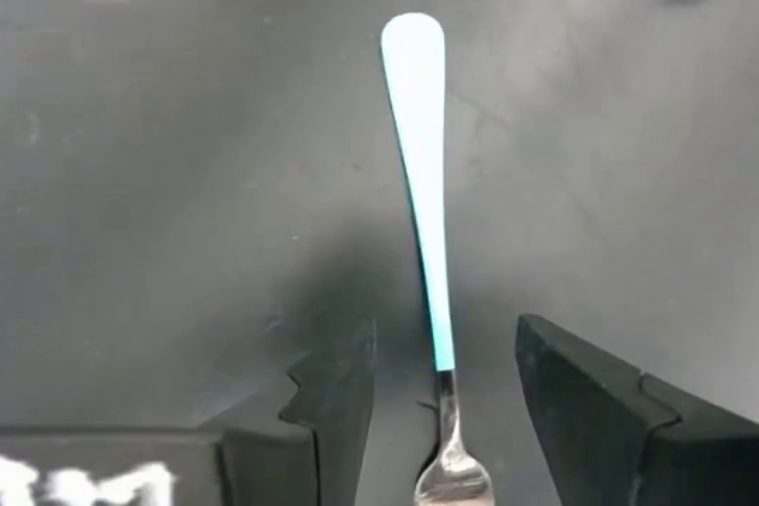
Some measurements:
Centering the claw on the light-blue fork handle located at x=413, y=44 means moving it 0.007 meters to the left and 0.069 meters up.
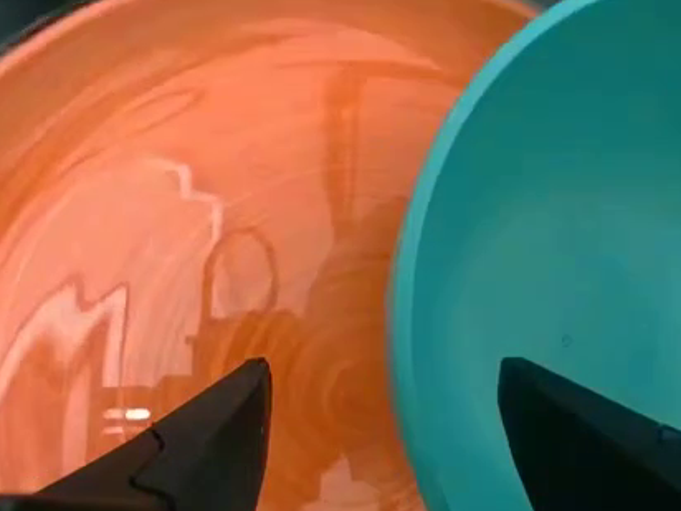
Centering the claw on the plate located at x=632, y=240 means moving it 0.067 meters to the right and 0.020 meters up.
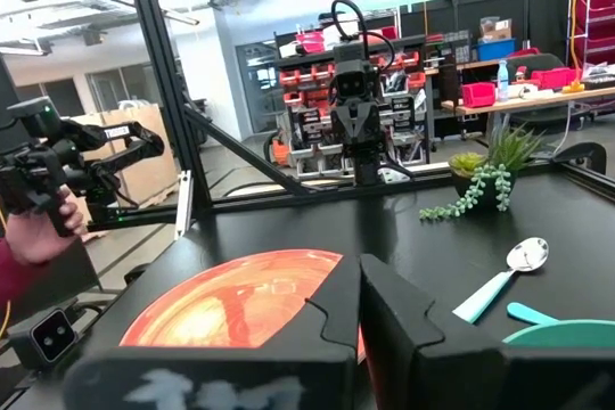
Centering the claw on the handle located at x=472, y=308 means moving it 0.137 meters to the right and 0.162 meters down.
